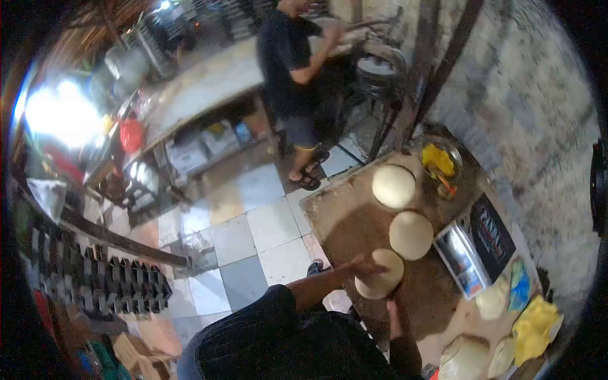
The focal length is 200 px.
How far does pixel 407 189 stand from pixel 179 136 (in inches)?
67.05

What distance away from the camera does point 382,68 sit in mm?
1062

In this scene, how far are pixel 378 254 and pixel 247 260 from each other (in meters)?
1.21

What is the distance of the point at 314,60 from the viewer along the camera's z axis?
2.244ft

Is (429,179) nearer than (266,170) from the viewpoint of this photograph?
Yes

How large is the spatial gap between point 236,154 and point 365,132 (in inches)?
47.48

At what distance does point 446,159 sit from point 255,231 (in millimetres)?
1447

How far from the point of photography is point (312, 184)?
167.3 centimetres

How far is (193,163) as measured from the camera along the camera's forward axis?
153.9cm

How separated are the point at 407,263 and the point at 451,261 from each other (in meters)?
0.18

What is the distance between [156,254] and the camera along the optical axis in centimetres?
147.4

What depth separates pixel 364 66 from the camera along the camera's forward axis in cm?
115.8

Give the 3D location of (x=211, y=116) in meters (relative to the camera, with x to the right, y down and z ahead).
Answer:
(-0.785, -0.566, 1.335)

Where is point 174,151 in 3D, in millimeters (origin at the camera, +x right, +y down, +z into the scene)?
(-1191, -317, 1388)

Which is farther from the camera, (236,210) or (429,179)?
(236,210)

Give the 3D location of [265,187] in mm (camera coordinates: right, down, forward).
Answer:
(-391, 6, 1680)

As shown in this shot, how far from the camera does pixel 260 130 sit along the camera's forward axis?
1.59 metres

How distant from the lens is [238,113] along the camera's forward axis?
1452 millimetres

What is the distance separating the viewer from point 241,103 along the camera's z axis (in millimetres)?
1396

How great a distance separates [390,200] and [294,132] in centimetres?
116.7
